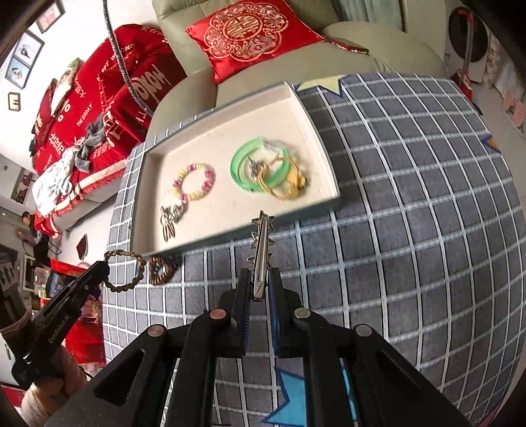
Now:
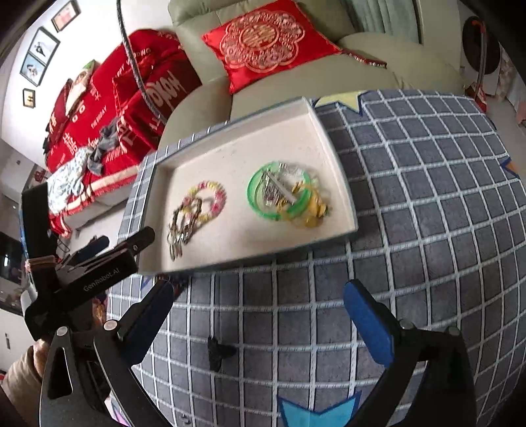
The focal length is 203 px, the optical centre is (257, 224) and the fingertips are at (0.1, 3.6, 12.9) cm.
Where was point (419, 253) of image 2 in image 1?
[402, 219]
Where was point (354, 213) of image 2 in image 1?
[336, 182]
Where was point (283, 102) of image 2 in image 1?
[266, 88]
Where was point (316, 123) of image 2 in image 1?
[298, 104]
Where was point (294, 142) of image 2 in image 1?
[277, 122]
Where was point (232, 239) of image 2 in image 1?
[221, 213]
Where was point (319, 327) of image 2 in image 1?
[310, 293]
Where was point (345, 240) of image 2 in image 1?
[329, 209]
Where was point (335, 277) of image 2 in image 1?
[322, 243]
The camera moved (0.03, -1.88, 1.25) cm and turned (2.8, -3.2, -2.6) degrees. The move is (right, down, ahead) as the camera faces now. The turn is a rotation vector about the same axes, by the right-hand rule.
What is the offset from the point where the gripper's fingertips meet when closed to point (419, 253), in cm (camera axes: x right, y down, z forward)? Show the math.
Match in image 1: (402, 219)
Lens distortion: too large to triangulate
Depth by eye ~ 14.9 cm
Right of the camera ~ 15.8 cm
Down from the camera ~ 2.8 cm
Offset = (right, down, depth) - fingertips = (15.8, 2.8, 14.9) - (0.1, 3.6, 12.9) = (15.7, -0.8, 2.0) cm
Between the fingers? no
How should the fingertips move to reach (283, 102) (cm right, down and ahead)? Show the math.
Match in image 1: (266, 88)
Lens distortion: too large to triangulate
Depth by eye ~ 25.5 cm
Right of the camera ~ 3.7 cm
Down from the camera ~ -17.7 cm
Offset = (right, down, depth) - fingertips = (3.7, -17.7, 25.5) - (0.1, 3.6, 12.9) = (3.6, -21.3, 12.6) cm
Between the fingers? no
